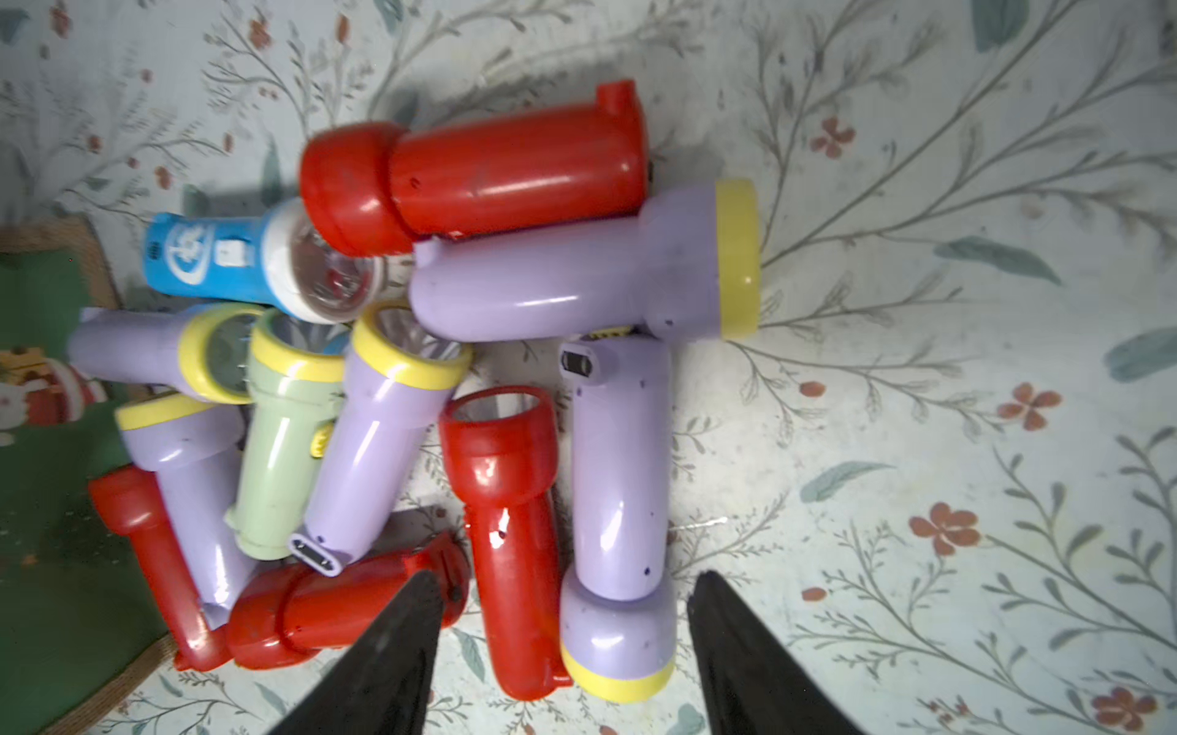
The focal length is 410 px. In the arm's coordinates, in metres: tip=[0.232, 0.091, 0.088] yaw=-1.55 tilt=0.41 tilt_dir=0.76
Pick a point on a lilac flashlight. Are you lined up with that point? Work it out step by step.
Lilac flashlight: pixel (622, 470)
Going straight down, the gripper lands at: (613, 493)
Error right in the image ≈ 0.003 m
Error up in the image ≈ 0.008 m
Image right, in the arm's axes = (cos(yaw), sin(yaw)) = (cos(-1.55), sin(-1.55)) = (0.021, -1.000)
Image up, in the arm's axes = (-sin(yaw), cos(yaw)) = (1.000, 0.021)
Move = error right × image right + error up × image up = 0.003 × (0.021, -1.000) + 0.008 × (1.000, 0.021) = (0.008, -0.003) m
New position = tip + move = (0.232, 0.091) + (0.008, -0.003) = (0.240, 0.088) m
Length of the move = √(0.008² + (-0.003)²) = 0.009 m
Lined up (within 0.02 m)? 0.009 < 0.02, so yes
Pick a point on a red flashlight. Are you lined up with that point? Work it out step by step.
Red flashlight: pixel (509, 540)
Going straight down, the gripper lands at: (613, 493)
Error right in the image ≈ -0.041 m
Error up in the image ≈ -0.025 m
Image right, in the arm's axes = (cos(yaw), sin(yaw)) = (cos(-1.55), sin(-1.55)) = (0.021, -1.000)
Image up, in the arm's axes = (-sin(yaw), cos(yaw)) = (1.000, 0.021)
Move = error right × image right + error up × image up = -0.041 × (0.021, -1.000) + (-0.025) × (1.000, 0.021) = (-0.026, 0.040) m
New position = tip + move = (0.232, 0.091) + (-0.026, 0.040) = (0.206, 0.131) m
Length of the move = √((-0.026)² + 0.040²) = 0.048 m
Lined up (within 0.02 m)? 0.048 ≥ 0.02, so no
